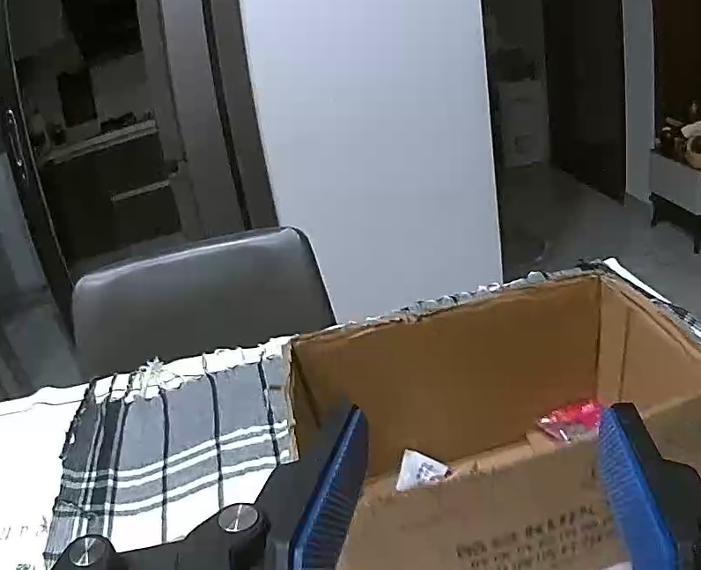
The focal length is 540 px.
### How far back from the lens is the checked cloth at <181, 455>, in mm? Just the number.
512

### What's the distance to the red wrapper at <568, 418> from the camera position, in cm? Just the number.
40.0

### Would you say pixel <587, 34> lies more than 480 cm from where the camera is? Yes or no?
no

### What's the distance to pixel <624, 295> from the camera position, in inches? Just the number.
13.3

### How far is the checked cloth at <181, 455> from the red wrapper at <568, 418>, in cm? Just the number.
37.0

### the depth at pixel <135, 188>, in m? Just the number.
3.188

